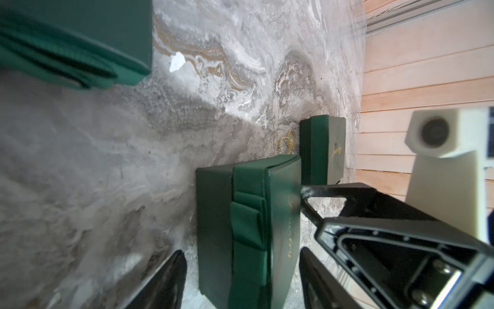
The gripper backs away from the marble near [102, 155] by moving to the right.
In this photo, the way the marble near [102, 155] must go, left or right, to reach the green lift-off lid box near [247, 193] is right.
